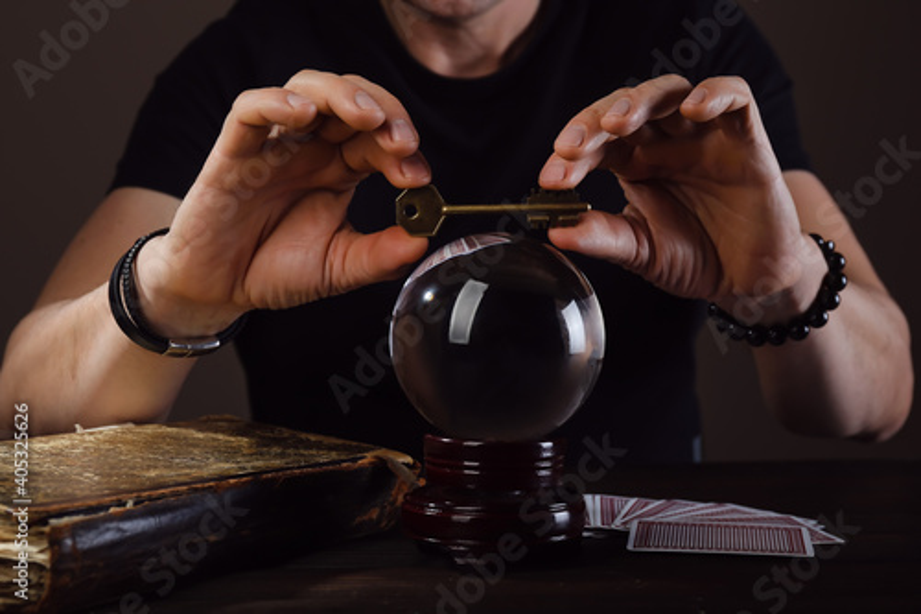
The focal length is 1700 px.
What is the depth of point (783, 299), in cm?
95.3
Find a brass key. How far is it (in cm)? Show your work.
Pixel: (533, 209)
Edge pixels: (396, 211), (590, 207)
Apparent size = sqrt((590 - 396)**2 + (211 - 207)**2) = 194 px
True size ~ 9.6 cm
Distance from the camera = focal length * true size / apparent size = 1700 * 9.6 / 194 = 84.1 cm
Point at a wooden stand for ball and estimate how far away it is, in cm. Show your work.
Pixel: (494, 500)
Edge pixels: (404, 498), (584, 504)
Apparent size = sqrt((584 - 404)**2 + (504 - 498)**2) = 180 px
True size ~ 8.4 cm
Distance from the camera = focal length * true size / apparent size = 1700 * 8.4 / 180 = 79.3 cm
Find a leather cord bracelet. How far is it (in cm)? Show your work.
Pixel: (140, 325)
Edge pixels: (111, 277), (210, 353)
Apparent size = sqrt((210 - 111)**2 + (353 - 277)**2) = 125 px
True size ~ 6.9 cm
Distance from the camera = focal length * true size / apparent size = 1700 * 6.9 / 125 = 93.8 cm
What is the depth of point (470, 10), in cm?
113.0
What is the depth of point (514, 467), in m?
0.789
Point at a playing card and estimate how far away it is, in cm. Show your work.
Pixel: (719, 539)
Edge pixels: (630, 535), (811, 543)
Apparent size = sqrt((811 - 630)**2 + (543 - 535)**2) = 181 px
True size ~ 8.6 cm
Distance from the camera = focal length * true size / apparent size = 1700 * 8.6 / 181 = 80.8 cm
